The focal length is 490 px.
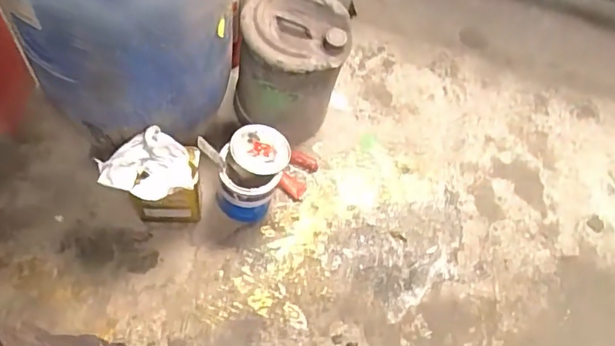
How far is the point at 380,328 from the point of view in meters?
1.34

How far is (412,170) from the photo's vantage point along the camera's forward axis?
1.59m

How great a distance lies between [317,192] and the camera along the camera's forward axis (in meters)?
1.53

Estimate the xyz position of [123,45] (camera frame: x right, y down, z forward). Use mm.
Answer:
(-359, -248, 958)

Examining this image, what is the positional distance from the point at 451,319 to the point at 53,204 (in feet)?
3.87

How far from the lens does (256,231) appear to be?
4.758 ft

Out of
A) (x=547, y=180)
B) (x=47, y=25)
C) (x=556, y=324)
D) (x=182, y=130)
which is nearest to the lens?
(x=47, y=25)

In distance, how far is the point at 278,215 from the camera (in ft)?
4.83

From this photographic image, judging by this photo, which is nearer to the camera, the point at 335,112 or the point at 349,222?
the point at 349,222

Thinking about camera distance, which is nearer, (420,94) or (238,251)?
(238,251)

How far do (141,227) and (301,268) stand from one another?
0.47 meters

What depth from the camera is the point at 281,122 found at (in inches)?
59.33

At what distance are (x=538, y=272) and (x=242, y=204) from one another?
89.3cm

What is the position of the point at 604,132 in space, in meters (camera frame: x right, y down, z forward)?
(1.008, -0.138, 1.665)

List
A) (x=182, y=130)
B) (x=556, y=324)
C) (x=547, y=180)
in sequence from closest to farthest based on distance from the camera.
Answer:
1. (x=182, y=130)
2. (x=556, y=324)
3. (x=547, y=180)

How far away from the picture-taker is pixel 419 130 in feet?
5.42

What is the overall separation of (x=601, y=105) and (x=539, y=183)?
0.40m

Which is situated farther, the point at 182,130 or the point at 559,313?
the point at 559,313

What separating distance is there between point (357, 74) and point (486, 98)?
0.46 meters

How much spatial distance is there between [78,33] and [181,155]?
38.4 cm

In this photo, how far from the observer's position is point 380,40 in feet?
5.97

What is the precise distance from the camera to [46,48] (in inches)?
38.07

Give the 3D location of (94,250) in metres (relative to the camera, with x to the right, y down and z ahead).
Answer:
(-0.573, 0.208, 1.324)
